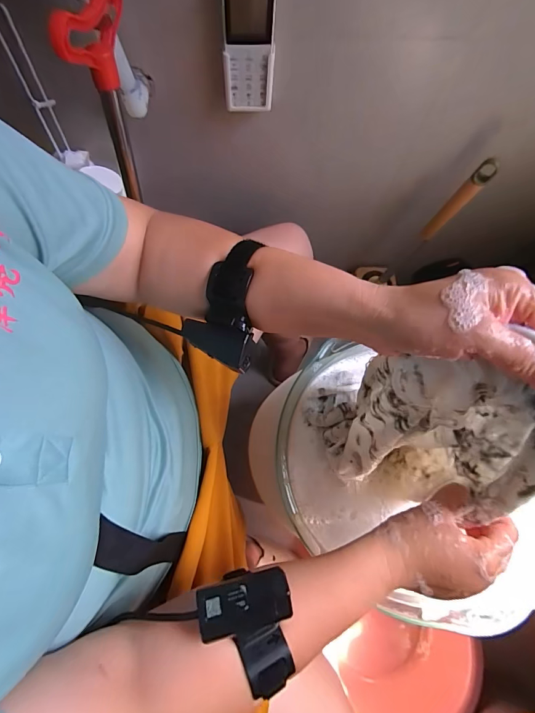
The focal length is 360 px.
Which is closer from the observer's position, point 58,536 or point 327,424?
point 58,536

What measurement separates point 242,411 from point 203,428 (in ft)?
1.84

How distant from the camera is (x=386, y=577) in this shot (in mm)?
344

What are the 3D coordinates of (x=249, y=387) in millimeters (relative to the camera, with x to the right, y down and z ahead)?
(-58, 76, 1016)

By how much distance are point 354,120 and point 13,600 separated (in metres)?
0.64

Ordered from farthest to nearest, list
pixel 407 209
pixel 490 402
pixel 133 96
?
pixel 407 209, pixel 133 96, pixel 490 402

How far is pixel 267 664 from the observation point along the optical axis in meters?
0.29

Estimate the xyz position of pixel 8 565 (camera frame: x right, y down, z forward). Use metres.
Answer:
(-0.136, 0.107, 0.188)

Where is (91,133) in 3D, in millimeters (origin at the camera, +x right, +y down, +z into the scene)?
(-269, -341, 498)

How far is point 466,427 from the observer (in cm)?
31.7

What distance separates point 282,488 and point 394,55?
558 millimetres

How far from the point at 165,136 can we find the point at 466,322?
552 mm

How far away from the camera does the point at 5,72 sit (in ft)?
1.26

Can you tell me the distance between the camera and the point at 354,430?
414 millimetres

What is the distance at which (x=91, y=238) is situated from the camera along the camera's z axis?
26.1cm

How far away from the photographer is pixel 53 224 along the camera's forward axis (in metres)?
0.23

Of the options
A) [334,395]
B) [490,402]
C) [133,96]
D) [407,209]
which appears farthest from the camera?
[407,209]

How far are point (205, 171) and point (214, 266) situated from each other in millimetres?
423

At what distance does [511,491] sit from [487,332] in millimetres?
146

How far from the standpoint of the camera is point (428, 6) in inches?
14.49

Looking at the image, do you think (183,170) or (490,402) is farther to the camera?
(183,170)

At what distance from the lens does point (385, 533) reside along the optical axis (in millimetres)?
361

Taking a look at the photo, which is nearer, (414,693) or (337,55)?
(337,55)
